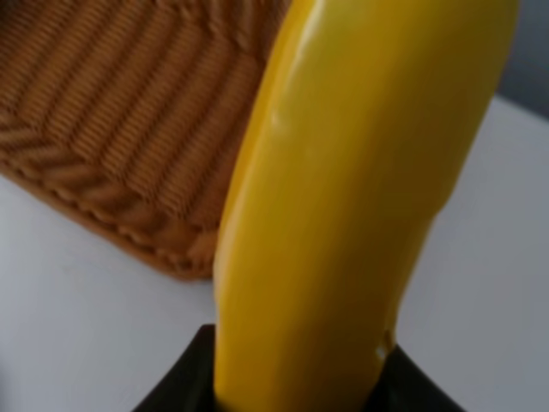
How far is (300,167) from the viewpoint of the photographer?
69 millimetres

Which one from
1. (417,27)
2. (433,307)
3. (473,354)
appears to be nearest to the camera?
(417,27)

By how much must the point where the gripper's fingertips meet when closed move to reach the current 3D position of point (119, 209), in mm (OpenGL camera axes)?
(-98, 31, -198)

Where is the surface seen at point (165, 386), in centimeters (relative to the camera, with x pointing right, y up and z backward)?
(-1.6, -2.7, -7.9)

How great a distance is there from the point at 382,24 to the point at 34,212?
361mm

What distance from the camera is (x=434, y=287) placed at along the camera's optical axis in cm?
35.6

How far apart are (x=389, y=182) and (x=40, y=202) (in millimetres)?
355

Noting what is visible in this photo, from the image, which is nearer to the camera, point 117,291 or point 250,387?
point 250,387

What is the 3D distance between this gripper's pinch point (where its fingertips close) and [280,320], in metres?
0.048

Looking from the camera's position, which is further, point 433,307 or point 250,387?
point 433,307

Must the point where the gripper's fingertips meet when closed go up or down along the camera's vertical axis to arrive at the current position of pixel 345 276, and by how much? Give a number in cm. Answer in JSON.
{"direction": "up", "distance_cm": 2.1}

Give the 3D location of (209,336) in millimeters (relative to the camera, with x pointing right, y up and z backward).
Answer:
(-11, -23, -93)

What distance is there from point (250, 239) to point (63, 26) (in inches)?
14.58

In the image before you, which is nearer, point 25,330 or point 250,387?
point 250,387

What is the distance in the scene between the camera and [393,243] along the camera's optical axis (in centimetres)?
7.2

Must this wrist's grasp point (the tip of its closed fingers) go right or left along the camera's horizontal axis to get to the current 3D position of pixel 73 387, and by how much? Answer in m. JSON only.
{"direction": "left", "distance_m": 0.040}

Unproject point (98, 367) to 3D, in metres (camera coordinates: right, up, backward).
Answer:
(-0.034, -0.031, -0.102)

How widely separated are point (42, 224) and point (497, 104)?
1.112ft

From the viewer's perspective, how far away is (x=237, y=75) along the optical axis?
1.197 ft

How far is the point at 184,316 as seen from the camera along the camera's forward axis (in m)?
0.356

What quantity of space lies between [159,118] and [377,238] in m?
0.311

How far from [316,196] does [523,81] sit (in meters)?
0.378

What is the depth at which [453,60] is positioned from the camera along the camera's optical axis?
0.208ft

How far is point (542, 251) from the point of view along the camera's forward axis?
0.358 meters

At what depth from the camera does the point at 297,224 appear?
0.231 ft

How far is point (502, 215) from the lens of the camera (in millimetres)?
363

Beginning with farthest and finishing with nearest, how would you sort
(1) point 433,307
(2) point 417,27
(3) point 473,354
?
(1) point 433,307, (3) point 473,354, (2) point 417,27
